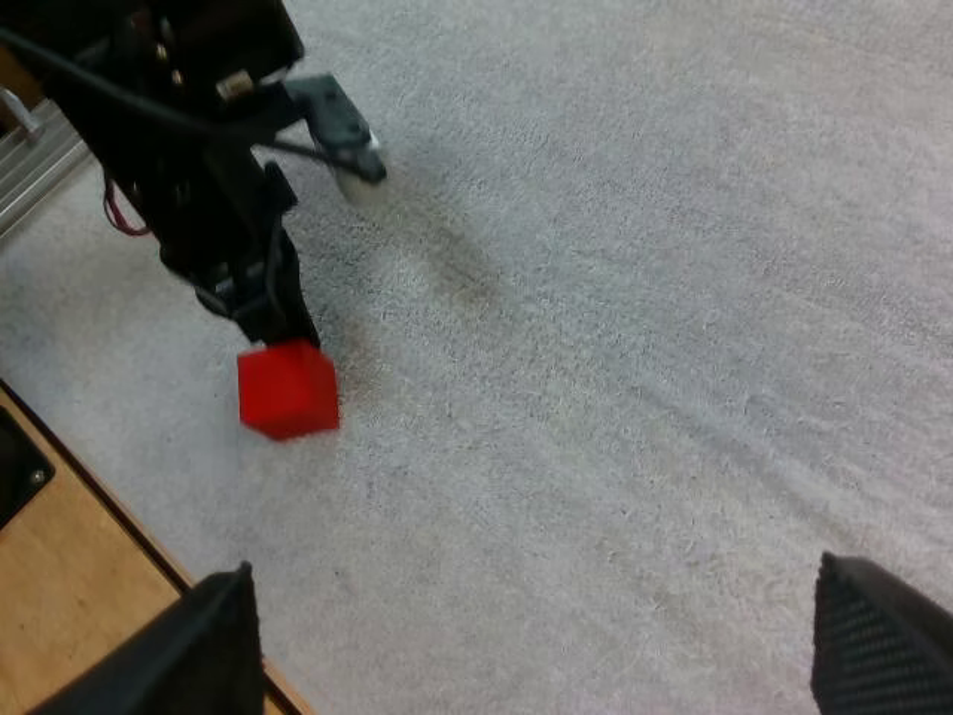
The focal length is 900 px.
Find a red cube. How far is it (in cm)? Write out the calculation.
Position in the image: (286, 380)
Edges: (240, 393), (335, 386)
Size in the image = sqrt((335 - 240)**2 + (393 - 386)**2) = 95 px
True size ~ 5.4 cm
Depth = focal length * true size / size in the image = 900 * 5.4 / 95 = 51.2 cm
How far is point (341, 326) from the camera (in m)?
0.54
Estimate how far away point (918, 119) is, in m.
0.49
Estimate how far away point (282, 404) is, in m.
0.47
